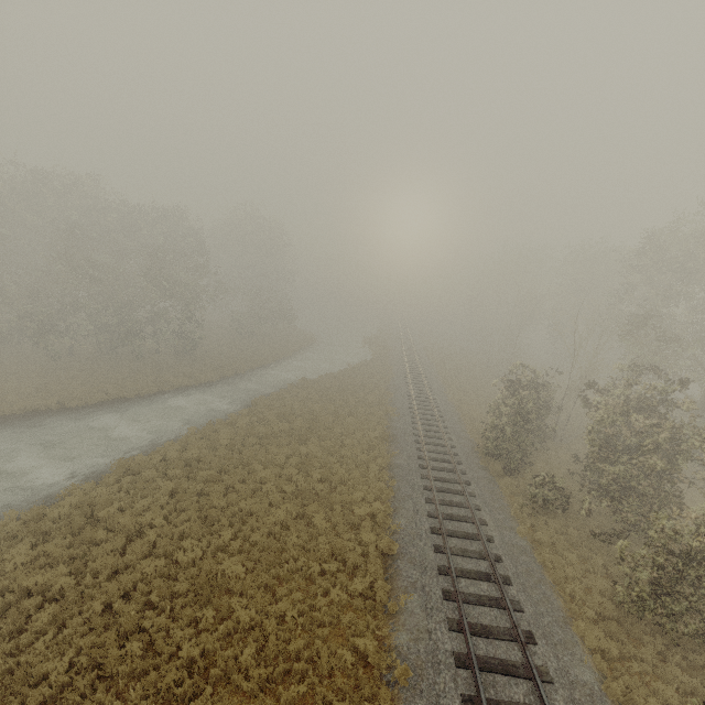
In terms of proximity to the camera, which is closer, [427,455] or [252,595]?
[252,595]

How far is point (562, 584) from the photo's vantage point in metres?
12.6

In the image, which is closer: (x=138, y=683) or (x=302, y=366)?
(x=138, y=683)

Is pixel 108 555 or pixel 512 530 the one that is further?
pixel 512 530

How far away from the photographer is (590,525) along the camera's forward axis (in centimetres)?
1600

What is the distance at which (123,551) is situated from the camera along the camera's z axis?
12656 millimetres

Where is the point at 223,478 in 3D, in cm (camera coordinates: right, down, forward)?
(-627, 611, 1706)

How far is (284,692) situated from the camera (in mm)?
8750

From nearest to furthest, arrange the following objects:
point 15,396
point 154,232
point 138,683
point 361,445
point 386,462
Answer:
point 138,683 → point 386,462 → point 361,445 → point 15,396 → point 154,232

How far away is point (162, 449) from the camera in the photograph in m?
18.9

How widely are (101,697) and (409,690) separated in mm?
7343

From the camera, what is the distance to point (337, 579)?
12.1m

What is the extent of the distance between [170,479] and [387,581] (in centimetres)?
1107

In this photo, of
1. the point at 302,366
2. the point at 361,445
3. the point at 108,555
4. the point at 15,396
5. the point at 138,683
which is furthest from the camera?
the point at 302,366

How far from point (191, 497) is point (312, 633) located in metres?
8.15

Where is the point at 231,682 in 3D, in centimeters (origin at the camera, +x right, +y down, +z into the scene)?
(-307, 841, 898)

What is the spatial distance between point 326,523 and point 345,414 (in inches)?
445
